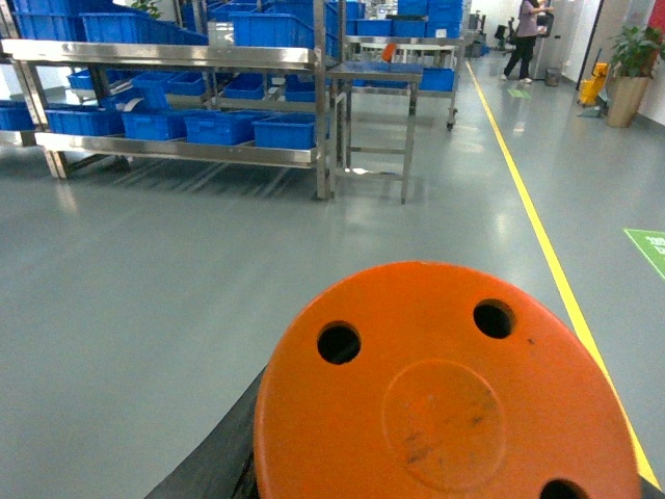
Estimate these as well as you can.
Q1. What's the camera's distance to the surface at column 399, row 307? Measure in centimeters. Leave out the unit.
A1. 8.2

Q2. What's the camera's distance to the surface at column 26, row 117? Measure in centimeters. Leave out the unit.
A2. 277.4

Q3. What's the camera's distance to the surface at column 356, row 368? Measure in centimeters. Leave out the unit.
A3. 7.6

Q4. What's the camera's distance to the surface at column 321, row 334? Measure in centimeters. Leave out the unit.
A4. 8.2

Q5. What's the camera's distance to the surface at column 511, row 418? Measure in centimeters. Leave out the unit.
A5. 6.9

